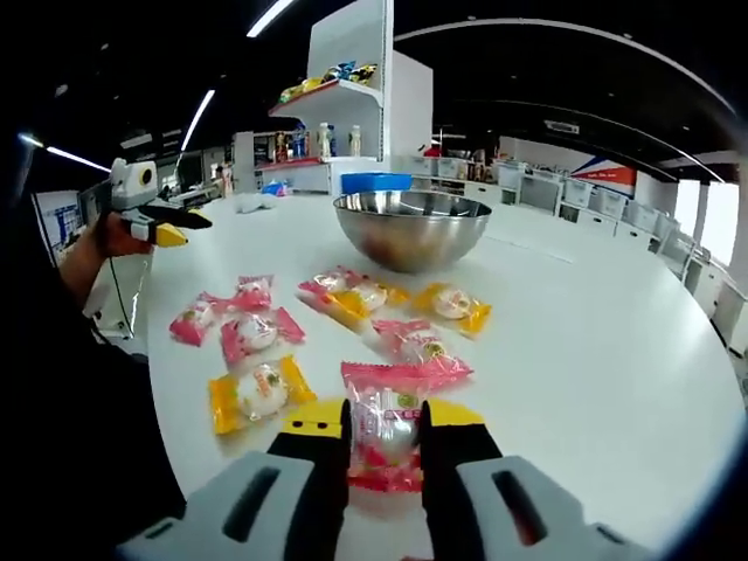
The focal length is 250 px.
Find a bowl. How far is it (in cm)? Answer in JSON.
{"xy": [406, 230], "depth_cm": 23.0}
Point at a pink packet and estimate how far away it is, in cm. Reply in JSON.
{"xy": [250, 333], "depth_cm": 17.7}
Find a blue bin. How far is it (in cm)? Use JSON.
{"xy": [352, 181], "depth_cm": 95.9}
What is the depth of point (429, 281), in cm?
30.1
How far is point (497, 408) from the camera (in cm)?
13.8
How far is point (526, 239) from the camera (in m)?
0.493
